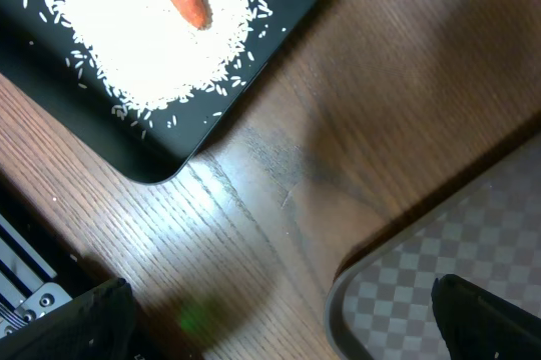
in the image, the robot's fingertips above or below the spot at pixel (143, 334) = above
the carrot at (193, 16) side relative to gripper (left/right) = left
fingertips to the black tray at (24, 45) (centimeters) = 24.7
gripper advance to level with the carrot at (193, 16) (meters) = 0.151
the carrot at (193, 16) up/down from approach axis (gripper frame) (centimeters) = up: 7.5
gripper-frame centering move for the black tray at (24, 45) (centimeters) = left: 17.3 / up: 5.9
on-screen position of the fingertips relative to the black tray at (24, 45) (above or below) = below
